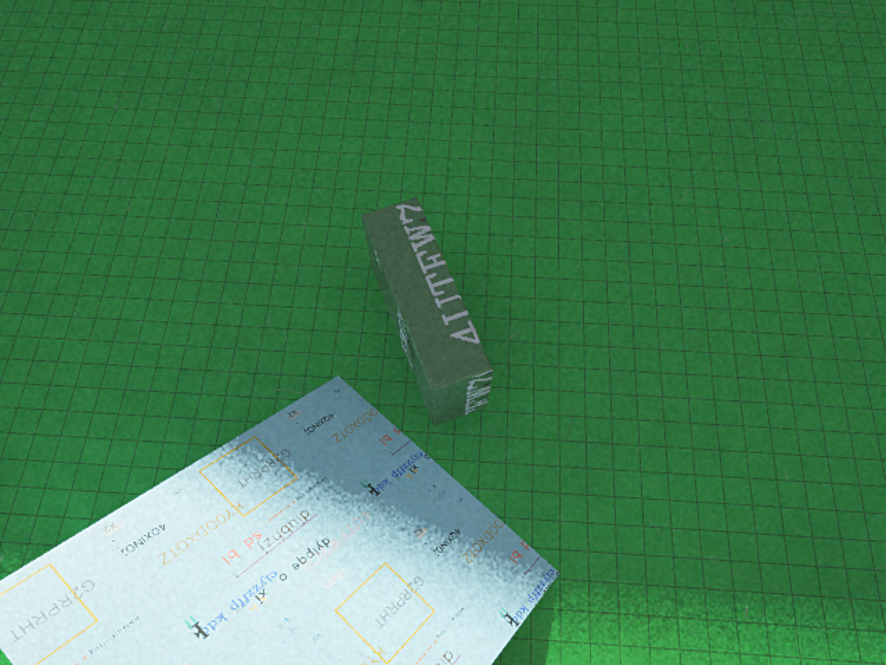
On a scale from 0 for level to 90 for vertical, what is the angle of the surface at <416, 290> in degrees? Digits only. 0
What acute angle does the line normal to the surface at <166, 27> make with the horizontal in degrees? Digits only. 90
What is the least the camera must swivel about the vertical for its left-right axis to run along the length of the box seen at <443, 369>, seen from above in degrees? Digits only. 69
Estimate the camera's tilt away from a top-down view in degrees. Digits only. 25
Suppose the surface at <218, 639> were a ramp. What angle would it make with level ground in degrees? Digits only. 30
